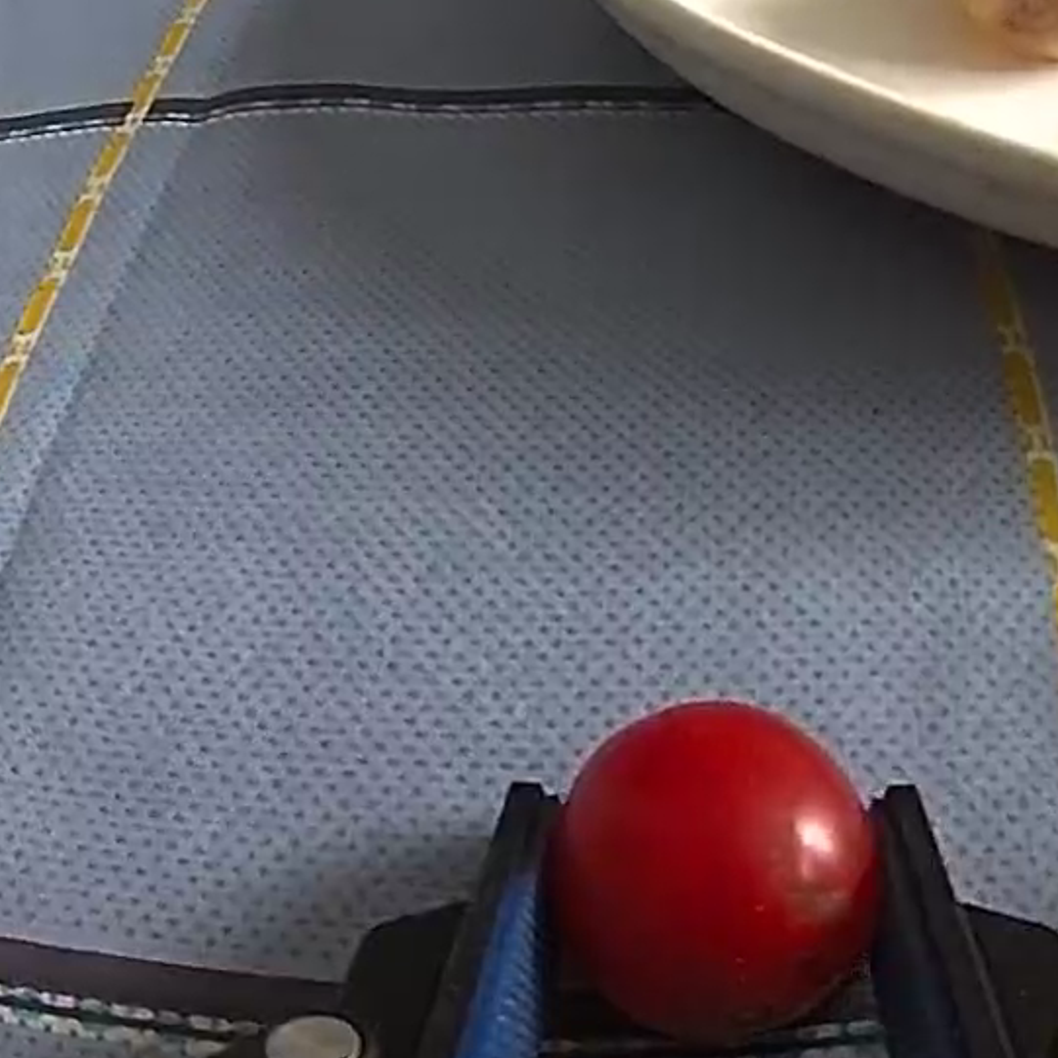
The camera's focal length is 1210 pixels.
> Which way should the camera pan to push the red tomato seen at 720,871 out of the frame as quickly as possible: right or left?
left
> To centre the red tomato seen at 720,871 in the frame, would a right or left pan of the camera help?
right
